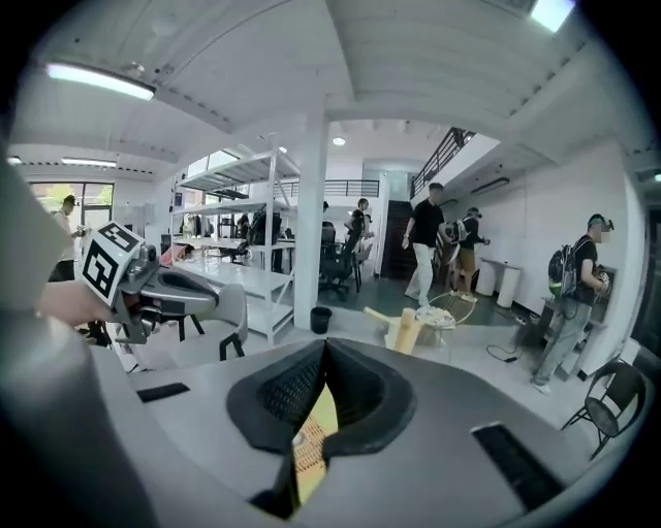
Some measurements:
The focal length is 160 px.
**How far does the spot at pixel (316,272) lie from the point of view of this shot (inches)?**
It's 73.5 in away.

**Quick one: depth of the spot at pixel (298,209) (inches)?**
65.6 in from the camera.

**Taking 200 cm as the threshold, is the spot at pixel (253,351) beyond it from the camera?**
No

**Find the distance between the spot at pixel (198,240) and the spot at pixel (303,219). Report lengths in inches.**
About 51.8 in.

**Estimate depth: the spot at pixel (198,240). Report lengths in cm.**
The camera is 156.9 cm from the spot at pixel (198,240).

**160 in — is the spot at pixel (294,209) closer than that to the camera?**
Yes

